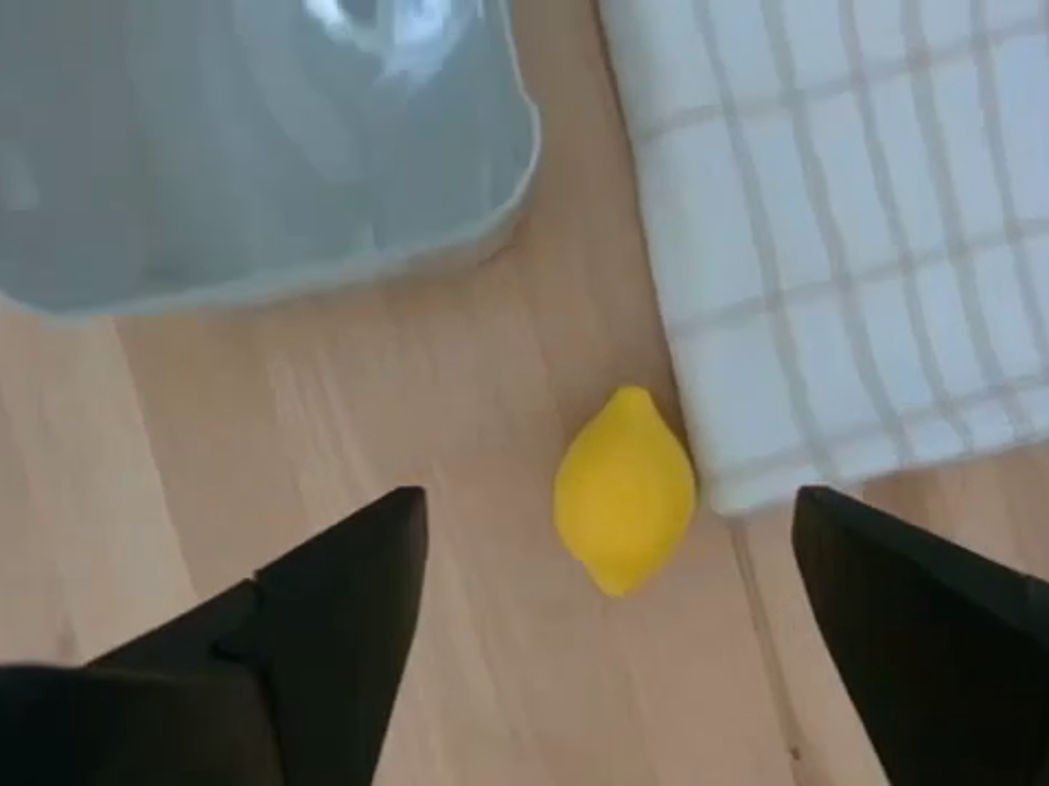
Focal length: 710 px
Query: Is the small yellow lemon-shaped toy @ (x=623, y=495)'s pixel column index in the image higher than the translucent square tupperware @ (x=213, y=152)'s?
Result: yes
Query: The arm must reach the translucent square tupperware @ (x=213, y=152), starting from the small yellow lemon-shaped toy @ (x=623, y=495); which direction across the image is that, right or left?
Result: left
